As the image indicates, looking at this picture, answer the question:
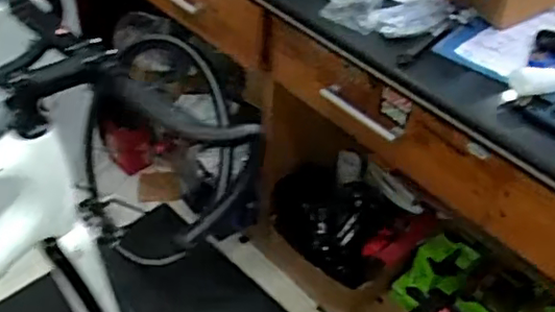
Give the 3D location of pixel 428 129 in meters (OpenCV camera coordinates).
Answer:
(0.264, -0.046, 1.120)

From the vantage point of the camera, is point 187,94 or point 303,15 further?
point 187,94

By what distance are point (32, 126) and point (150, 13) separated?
1.10 m

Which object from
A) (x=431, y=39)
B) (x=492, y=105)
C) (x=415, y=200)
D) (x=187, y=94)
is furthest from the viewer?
(x=187, y=94)

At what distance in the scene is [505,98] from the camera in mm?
1043

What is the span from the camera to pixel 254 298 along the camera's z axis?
177.9 cm

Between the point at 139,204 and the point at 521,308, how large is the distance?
122.6 centimetres

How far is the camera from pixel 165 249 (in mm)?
1803

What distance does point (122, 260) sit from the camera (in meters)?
1.71

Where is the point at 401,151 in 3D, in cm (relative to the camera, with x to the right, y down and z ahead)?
(22.4, -0.8, 115.8)

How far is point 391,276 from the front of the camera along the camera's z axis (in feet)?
5.44

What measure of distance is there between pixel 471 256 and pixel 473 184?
569 mm

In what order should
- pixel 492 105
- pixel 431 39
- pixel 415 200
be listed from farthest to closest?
pixel 415 200 → pixel 431 39 → pixel 492 105

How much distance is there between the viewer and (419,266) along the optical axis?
1.63 metres

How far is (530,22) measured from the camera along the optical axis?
121.9 cm

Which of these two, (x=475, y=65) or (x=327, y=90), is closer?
(x=475, y=65)

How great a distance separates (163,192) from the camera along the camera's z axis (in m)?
2.18

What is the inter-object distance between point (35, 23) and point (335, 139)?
1.04 meters

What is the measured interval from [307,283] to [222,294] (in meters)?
0.24

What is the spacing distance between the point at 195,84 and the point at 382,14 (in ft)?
2.66

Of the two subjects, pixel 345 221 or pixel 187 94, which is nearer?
pixel 345 221

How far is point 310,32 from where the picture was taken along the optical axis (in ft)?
3.83

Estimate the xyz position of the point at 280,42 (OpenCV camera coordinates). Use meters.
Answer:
(0.005, -0.232, 1.296)
